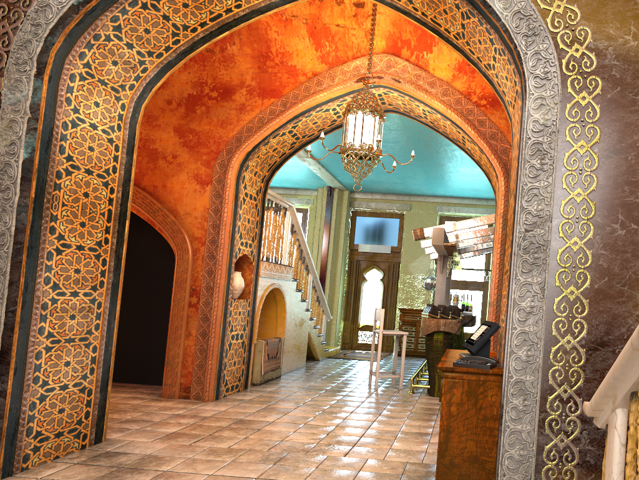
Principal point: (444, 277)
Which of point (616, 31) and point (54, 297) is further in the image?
point (54, 297)

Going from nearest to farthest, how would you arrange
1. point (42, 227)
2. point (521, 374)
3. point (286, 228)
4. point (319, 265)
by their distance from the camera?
point (521, 374)
point (42, 227)
point (286, 228)
point (319, 265)

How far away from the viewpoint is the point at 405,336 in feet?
29.5

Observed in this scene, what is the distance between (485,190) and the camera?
13.7 m

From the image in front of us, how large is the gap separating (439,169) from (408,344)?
15.9 feet

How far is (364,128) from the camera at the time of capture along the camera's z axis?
5.98m

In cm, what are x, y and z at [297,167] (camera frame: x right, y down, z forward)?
(-356, -260, 1246)

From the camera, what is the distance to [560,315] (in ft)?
12.2

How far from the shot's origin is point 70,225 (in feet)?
14.3

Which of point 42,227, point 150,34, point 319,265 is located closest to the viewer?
point 42,227

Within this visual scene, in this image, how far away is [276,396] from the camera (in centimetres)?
763

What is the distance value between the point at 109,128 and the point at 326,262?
966 centimetres

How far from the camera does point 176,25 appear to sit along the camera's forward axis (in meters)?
4.68

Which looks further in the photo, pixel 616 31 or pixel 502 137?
pixel 502 137

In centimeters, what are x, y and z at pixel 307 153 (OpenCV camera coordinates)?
(-296, -259, 1105)

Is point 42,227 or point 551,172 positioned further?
point 42,227

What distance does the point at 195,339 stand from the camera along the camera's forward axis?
23.2ft

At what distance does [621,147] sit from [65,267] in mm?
4441

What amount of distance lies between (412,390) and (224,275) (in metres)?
3.41

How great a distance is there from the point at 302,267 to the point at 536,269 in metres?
7.88

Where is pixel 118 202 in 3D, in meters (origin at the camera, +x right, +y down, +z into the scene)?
(-3.05, -0.70, 4.90)

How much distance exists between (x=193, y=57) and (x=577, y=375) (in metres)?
6.68

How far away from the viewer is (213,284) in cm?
708
